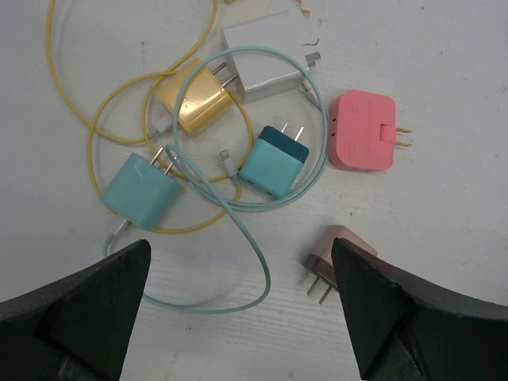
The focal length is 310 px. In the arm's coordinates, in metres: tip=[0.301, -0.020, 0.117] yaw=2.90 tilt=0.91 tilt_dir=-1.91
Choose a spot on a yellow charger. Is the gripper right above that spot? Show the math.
Yellow charger: pixel (197, 98)
Going straight down, the gripper lands at: (231, 231)
Gap right in the picture ≈ -0.027 m
Gap up in the picture ≈ 0.097 m
Picture right, in the arm's axes = (cos(yaw), sin(yaw)) = (cos(2.90), sin(2.90)) = (-0.971, 0.239)
Picture up, in the arm's axes = (-sin(yaw), cos(yaw)) = (-0.239, -0.971)
Move = gap right × picture right + gap up × picture up = -0.027 × (-0.971, 0.239) + 0.097 × (-0.239, -0.971) = (0.003, -0.101) m
New position = tip + move = (0.301, -0.020) + (0.003, -0.101) = (0.304, -0.121) m
Distance to move = √(0.003² + (-0.101)²) = 0.101 m
Lined up (within 0.02 m)? 0.101 ≥ 0.02, so no
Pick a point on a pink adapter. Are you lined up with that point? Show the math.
Pink adapter: pixel (363, 131)
Going straight down, the gripper lands at: (231, 231)
Gap right in the picture ≈ 0.107 m
Gap up in the picture ≈ 0.083 m
Picture right, in the arm's axes = (cos(yaw), sin(yaw)) = (cos(2.90), sin(2.90)) = (-0.971, 0.239)
Picture up, in the arm's axes = (-sin(yaw), cos(yaw)) = (-0.239, -0.971)
Move = gap right × picture right + gap up × picture up = 0.107 × (-0.971, 0.239) + 0.083 × (-0.239, -0.971) = (-0.124, -0.055) m
New position = tip + move = (0.301, -0.020) + (-0.124, -0.055) = (0.177, -0.075) m
Distance to move = √((-0.124)² + (-0.055)²) = 0.136 m
Lined up (within 0.02 m)? 0.136 ≥ 0.02, so no
